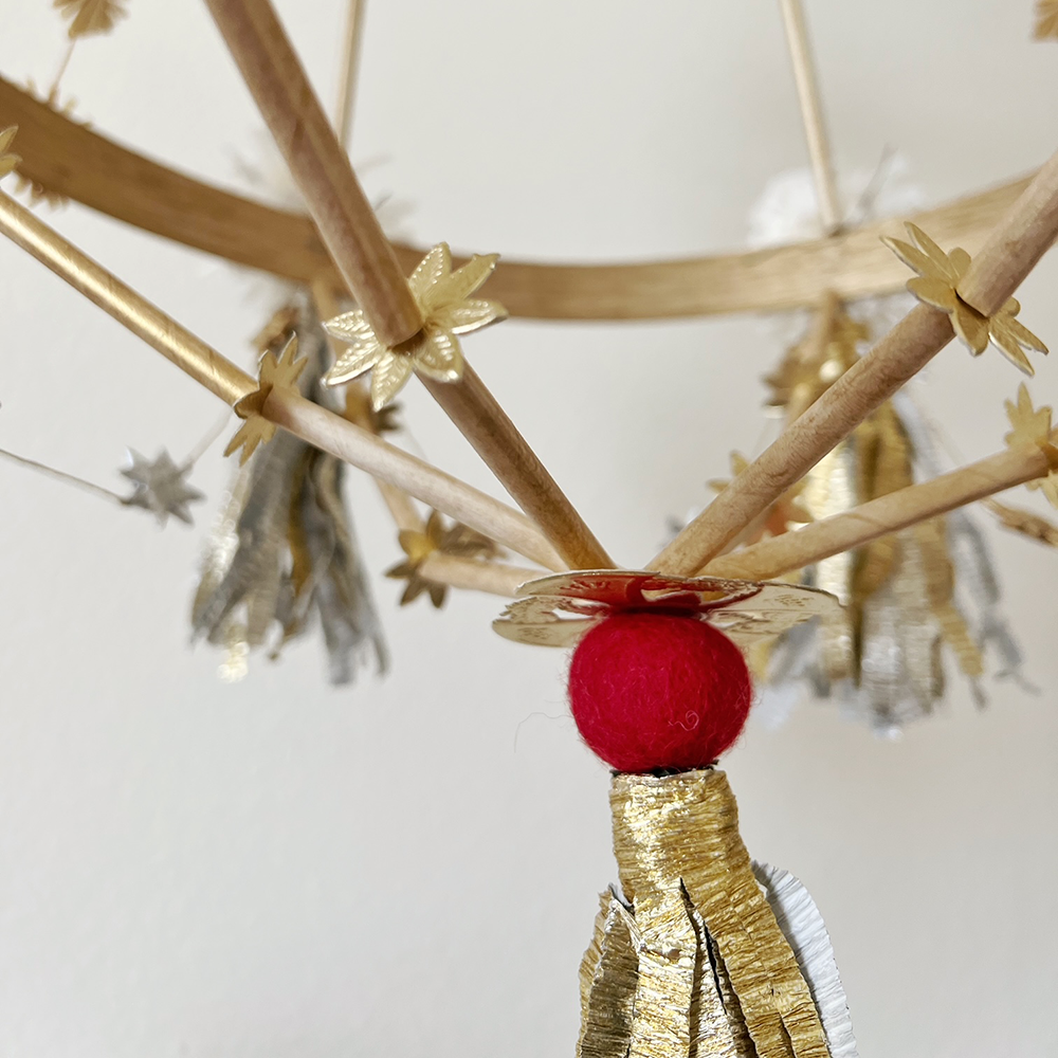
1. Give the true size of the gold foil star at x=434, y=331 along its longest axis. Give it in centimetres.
2.2cm
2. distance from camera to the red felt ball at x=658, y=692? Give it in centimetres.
20.0cm
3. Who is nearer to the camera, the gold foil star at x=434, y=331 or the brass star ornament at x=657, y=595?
the gold foil star
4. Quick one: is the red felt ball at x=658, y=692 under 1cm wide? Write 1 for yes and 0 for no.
0
